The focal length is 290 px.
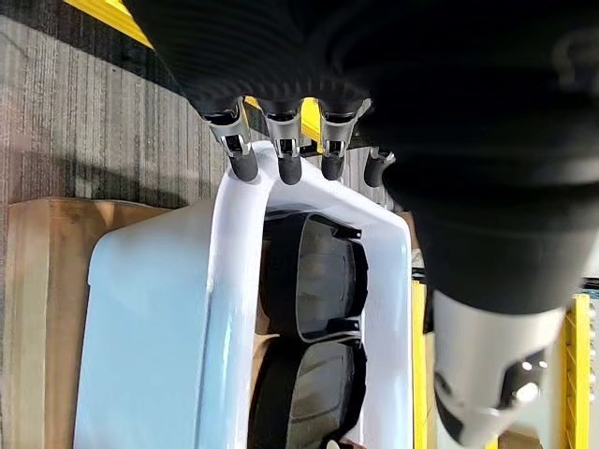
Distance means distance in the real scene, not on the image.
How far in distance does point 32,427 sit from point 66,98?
44.8cm

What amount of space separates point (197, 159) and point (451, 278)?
2.200 ft

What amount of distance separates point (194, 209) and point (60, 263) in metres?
0.189

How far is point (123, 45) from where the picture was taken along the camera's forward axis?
0.515 meters

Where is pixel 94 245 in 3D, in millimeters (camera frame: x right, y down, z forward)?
(-238, 5, 331)

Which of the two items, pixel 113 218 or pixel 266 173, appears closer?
pixel 266 173

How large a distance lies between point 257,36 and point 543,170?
5.8 cm

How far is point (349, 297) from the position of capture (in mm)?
422

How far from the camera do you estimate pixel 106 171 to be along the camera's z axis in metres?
0.500

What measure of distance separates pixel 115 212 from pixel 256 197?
0.885 ft

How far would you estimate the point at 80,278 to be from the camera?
321mm

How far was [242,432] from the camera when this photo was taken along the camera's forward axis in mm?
152

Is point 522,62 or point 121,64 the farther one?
point 121,64

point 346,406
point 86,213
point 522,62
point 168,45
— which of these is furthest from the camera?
point 346,406

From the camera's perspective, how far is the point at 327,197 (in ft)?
0.891

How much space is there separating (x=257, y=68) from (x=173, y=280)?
0.179m

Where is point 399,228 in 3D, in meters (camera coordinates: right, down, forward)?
(0.150, -0.021, 0.473)

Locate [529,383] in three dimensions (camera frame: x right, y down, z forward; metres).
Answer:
(0.053, 0.034, 0.070)

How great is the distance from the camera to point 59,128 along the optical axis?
0.445 meters

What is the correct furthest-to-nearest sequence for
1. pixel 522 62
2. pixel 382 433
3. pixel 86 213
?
pixel 382 433 > pixel 86 213 > pixel 522 62

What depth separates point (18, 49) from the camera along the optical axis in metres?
0.402

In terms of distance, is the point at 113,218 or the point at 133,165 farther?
the point at 133,165

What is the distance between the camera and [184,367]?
7.36 inches
